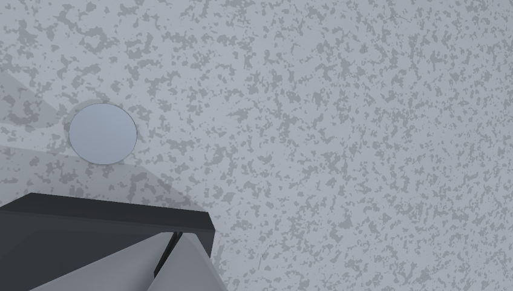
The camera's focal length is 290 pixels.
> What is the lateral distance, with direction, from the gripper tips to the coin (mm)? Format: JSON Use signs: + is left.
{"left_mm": 38}
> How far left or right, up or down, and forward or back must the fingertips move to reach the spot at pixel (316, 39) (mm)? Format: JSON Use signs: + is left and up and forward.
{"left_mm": -54, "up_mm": 65, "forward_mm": 72}
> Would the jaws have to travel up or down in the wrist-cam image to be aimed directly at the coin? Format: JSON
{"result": "up"}
